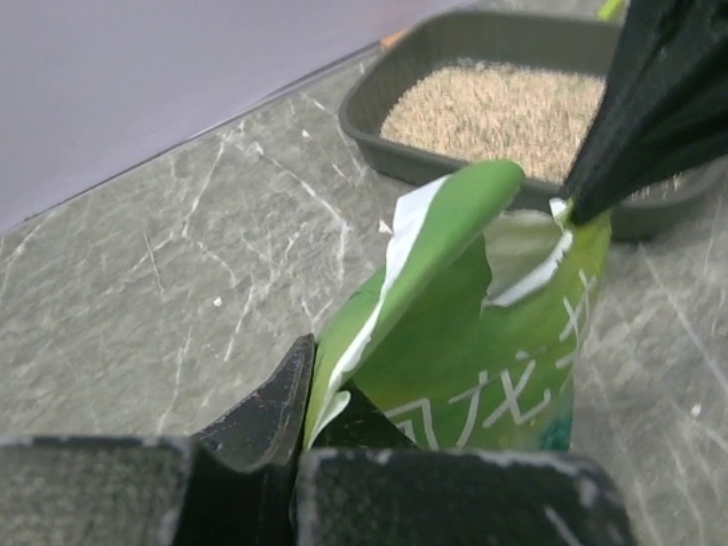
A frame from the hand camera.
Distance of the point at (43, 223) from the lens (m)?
0.630m
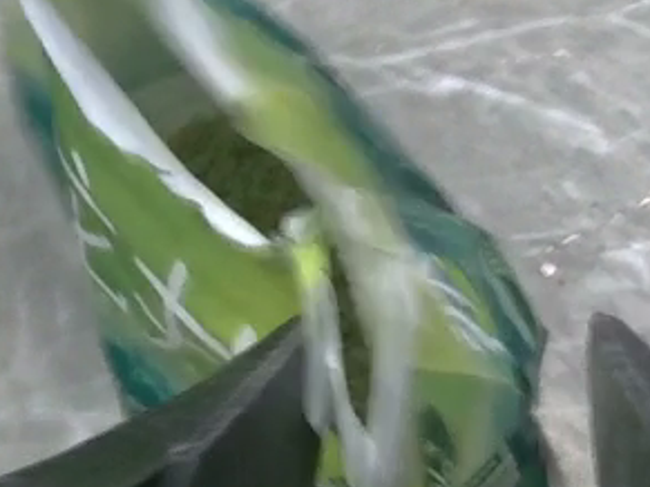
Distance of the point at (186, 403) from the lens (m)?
0.108m
